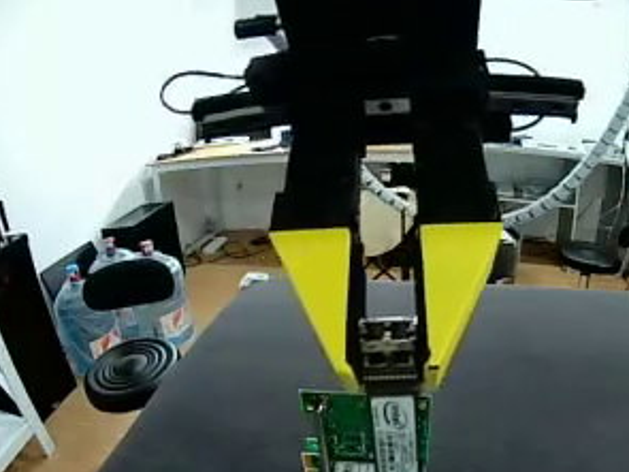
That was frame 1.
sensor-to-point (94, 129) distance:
2.35 metres
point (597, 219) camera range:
2.47 metres
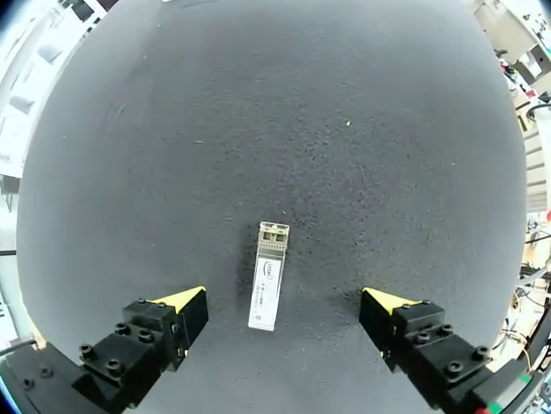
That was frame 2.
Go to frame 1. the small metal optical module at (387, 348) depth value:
0.10 metres
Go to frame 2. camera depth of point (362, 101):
0.11 metres
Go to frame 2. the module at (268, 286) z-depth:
0.10 metres
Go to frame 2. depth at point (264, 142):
0.12 metres
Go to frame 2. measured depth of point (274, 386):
0.10 metres
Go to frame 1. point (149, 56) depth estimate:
2.72 metres
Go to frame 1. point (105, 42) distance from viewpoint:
2.31 metres
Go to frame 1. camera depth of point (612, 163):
2.15 metres
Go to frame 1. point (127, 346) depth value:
1.31 metres
